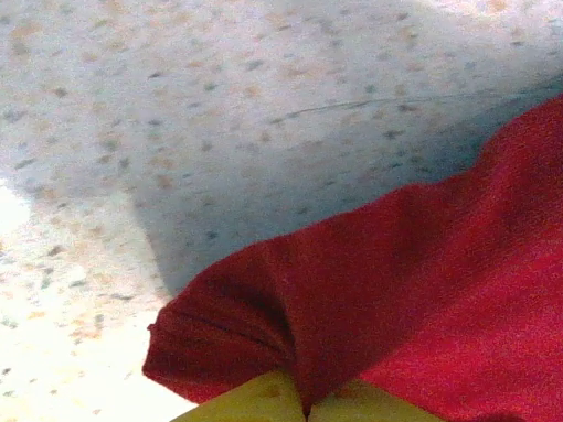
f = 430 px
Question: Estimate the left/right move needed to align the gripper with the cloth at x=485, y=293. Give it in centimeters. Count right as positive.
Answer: 5.1

